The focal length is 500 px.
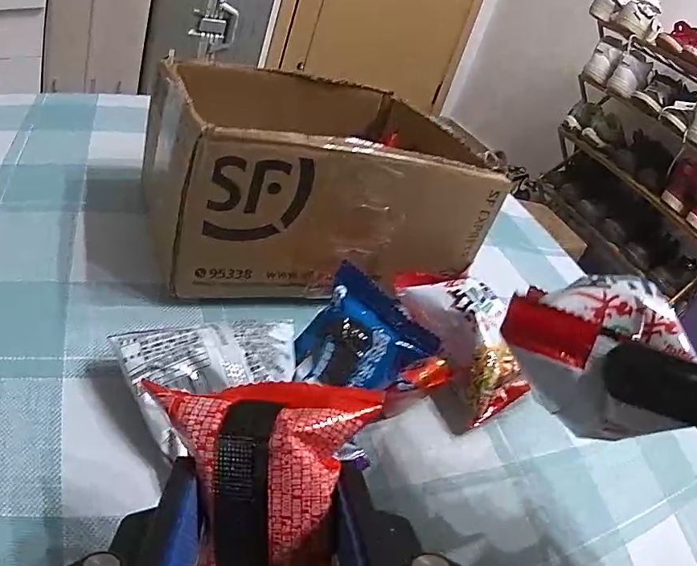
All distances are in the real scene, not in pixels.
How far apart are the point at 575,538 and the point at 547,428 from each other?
0.282ft

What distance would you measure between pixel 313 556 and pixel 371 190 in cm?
24.0

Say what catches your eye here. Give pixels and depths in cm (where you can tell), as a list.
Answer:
- open SF cardboard box (321,203): 29.5 cm
- red snack bag (269,477): 9.6 cm
- shoe rack (675,139)
- blue cookie pack (358,340): 25.0 cm
- silver-white bag (201,356): 22.1 cm

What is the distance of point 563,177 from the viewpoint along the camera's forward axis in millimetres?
1942

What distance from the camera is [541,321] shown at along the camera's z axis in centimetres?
13.5

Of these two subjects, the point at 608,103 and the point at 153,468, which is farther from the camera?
the point at 608,103

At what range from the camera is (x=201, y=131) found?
244 mm

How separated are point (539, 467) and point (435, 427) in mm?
77

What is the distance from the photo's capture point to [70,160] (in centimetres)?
39.8

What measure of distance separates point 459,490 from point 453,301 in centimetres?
10.7

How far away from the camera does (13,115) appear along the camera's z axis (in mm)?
446

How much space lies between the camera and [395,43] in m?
2.314

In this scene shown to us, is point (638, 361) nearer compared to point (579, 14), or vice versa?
point (638, 361)

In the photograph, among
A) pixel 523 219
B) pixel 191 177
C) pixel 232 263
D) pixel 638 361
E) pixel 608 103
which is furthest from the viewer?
pixel 608 103

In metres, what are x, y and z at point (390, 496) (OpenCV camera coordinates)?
(0.024, 0.108, 0.236)

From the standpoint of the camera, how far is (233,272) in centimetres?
29.9

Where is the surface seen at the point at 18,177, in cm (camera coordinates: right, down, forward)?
(-27.9, -10.2, 35.4)

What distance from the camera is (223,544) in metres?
0.095
